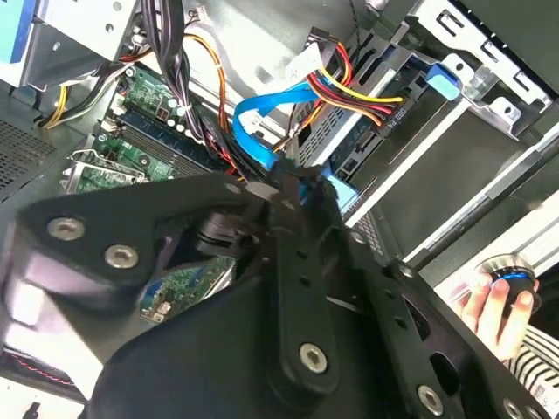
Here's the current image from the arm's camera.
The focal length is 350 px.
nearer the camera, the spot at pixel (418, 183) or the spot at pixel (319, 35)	the spot at pixel (319, 35)
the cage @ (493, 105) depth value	17.0 cm
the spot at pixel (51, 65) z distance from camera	18.3 cm
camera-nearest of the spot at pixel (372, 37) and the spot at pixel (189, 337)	the spot at pixel (189, 337)
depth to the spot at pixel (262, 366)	6.5 cm
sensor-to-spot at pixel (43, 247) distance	6.1 cm
